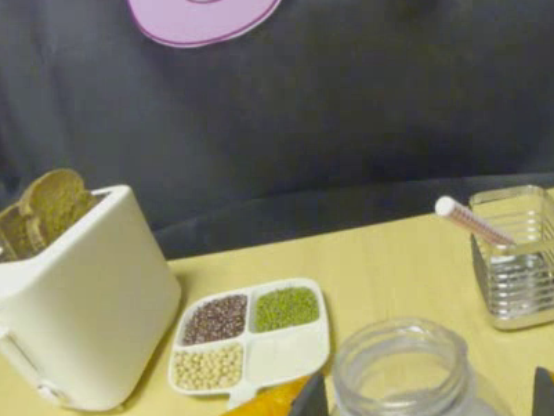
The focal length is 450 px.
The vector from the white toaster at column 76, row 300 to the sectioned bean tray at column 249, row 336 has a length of 0.159 metres.
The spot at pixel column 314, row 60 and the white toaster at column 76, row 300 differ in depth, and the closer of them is the white toaster at column 76, row 300.
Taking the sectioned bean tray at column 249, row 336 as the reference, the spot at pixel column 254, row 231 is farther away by 0.338 metres.
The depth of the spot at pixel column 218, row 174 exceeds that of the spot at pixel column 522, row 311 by 0.378 metres.
